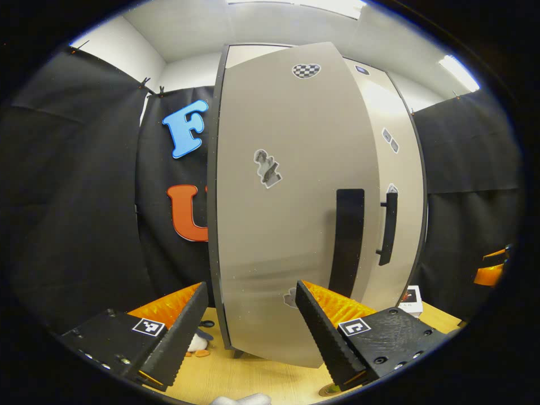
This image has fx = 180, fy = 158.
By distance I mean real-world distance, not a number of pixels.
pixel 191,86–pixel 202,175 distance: 0.660 m
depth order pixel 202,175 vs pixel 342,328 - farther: pixel 202,175
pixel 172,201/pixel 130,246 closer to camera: pixel 130,246
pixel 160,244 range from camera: 0.809 m
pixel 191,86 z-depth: 0.791 m
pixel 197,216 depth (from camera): 0.846 m
